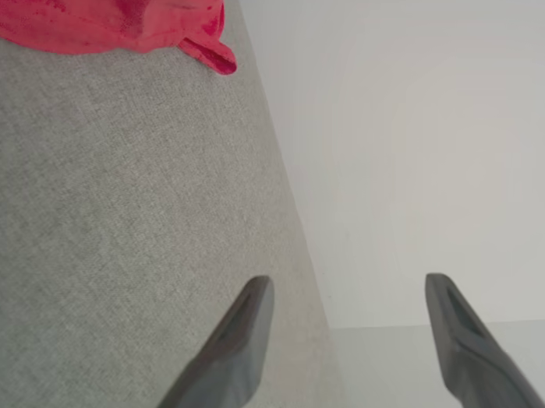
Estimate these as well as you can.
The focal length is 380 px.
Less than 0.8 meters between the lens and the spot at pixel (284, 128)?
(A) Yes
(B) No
A
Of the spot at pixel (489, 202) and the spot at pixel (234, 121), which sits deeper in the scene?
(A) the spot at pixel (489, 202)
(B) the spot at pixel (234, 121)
A
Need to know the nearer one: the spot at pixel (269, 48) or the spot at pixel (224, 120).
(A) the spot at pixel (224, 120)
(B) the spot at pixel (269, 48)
A
